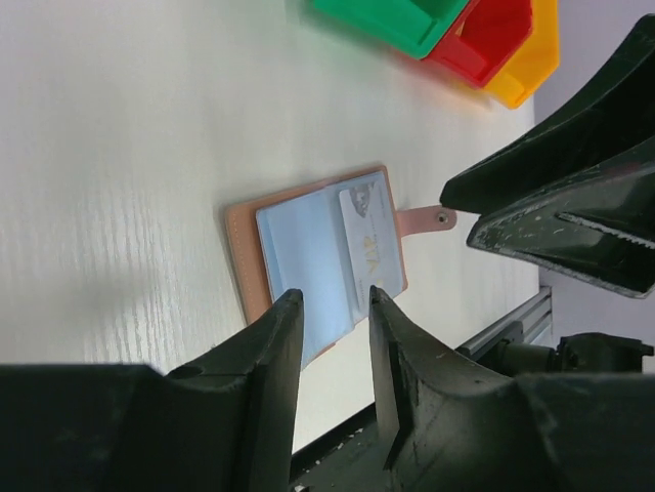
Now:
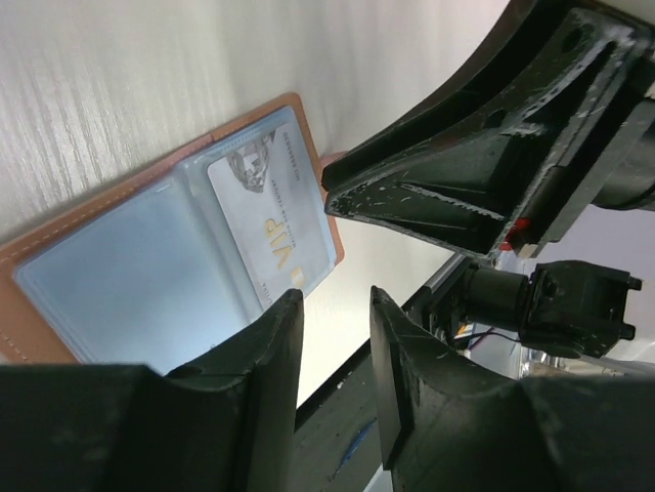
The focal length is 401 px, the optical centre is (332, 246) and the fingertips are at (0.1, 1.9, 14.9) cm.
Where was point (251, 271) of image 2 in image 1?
[354, 268]
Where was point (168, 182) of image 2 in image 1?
[320, 194]
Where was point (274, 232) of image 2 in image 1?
[369, 247]
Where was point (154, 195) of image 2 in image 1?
[314, 198]
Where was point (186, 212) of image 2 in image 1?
[327, 214]
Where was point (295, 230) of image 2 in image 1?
[380, 251]
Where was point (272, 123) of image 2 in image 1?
[372, 178]
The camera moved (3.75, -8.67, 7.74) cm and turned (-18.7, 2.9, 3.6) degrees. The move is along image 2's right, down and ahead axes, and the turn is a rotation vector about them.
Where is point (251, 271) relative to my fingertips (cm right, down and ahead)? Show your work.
In image 1: (354, 268)
Lens distortion: small
With the camera's turn undone = (354, 268) rotated by (18.7, -2.9, -3.6) degrees = (331, 134)
Parallax in y = 134 - 271 = -137 px
Pixels from centre = 134 - 246 = -112 px
Depth = (focal length * move down - pixels from centre * move ahead) / parallax = (401 * (-8.67) - (-112) * 7.74) / (-137) = (-3476.67 - (-866.88)) / (-137) = -2609.79 / (-137) = 19.0 cm
Right of the camera = (x - centre x) * depth / focal length = (251 - 332) * 19.0 / 401 = -3.8 cm
Down from the camera = (y - centre y) * depth / focal length = (271 - 246) * 19.0 / 401 = 1.2 cm
Offset = (right, down, depth) - fingertips = (-3.8, 1.2, 19.0) - (0.1, 1.9, 14.9) = (-3.9, -0.7, 4.1) cm
Between the fingers? no
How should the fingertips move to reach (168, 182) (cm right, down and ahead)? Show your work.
In image 1: (320, 194)
Lens distortion: small
With the camera's turn undone = (320, 194) rotated by (18.7, -2.9, -3.6) degrees = (289, 51)
Parallax in y = 51 - 182 = -131 px
Pixels from centre = 51 - 246 = -195 px
Depth = (focal length * move down - pixels from centre * move ahead) / parallax = (401 * (-8.67) - (-195) * 7.74) / (-131) = (-3476.67 - (-1509.3)) / (-131) = -1967.37 / (-131) = 15.0 cm
Right of the camera = (x - centre x) * depth / focal length = (168 - 332) * 15.0 / 401 = -6.1 cm
Down from the camera = (y - centre y) * depth / focal length = (182 - 246) * 15.0 / 401 = -2.4 cm
Offset = (right, down, depth) - fingertips = (-6.1, -2.4, 15.0) - (0.1, 1.9, 14.9) = (-6.2, -4.3, 0.1) cm
Between the fingers? no
